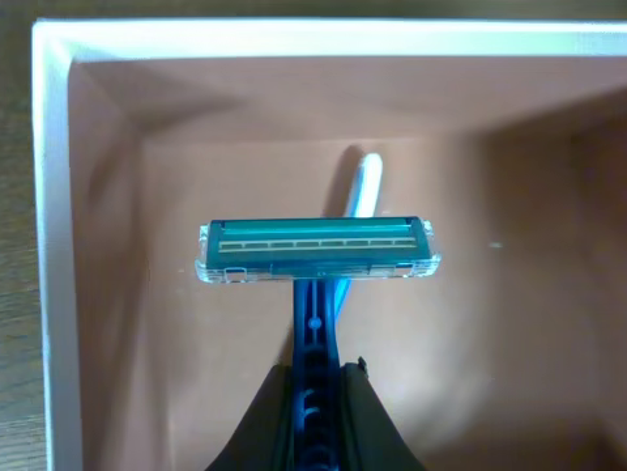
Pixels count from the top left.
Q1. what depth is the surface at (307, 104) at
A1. About 0.136 m.

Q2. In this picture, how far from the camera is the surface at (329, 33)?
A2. About 0.094 m.

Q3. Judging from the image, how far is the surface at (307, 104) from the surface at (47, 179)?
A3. About 0.078 m.

